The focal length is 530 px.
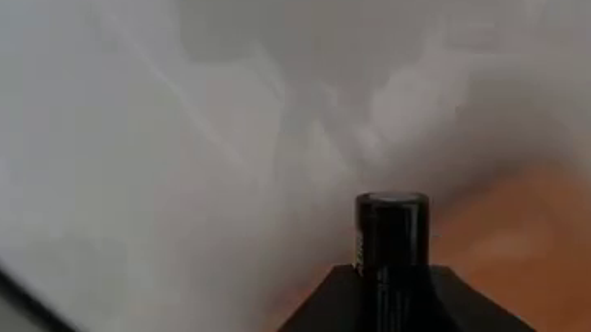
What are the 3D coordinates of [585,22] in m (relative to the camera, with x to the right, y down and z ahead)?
(0.080, -0.040, 0.142)

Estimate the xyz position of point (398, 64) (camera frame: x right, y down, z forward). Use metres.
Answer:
(0.030, -0.029, 0.153)

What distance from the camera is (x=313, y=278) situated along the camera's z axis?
0.631ft

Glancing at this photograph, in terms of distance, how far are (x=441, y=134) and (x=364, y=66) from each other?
3.2 centimetres

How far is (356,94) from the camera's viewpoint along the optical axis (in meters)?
0.158

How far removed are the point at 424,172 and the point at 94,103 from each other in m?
0.105

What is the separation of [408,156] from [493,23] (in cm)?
4.6

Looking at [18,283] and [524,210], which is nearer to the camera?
[524,210]

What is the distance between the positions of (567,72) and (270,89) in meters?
0.087

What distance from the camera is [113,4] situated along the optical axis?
15.3cm

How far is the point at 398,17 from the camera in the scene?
14.7 cm

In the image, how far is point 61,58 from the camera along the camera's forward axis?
6.38 inches

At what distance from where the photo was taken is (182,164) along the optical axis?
17.5cm

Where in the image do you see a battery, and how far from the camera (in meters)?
(388,298), 0.097 meters

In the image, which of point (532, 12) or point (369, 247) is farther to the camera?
point (532, 12)

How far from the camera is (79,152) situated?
0.177 m

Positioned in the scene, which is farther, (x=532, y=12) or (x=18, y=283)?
(x=18, y=283)

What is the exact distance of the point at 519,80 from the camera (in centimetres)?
15.1
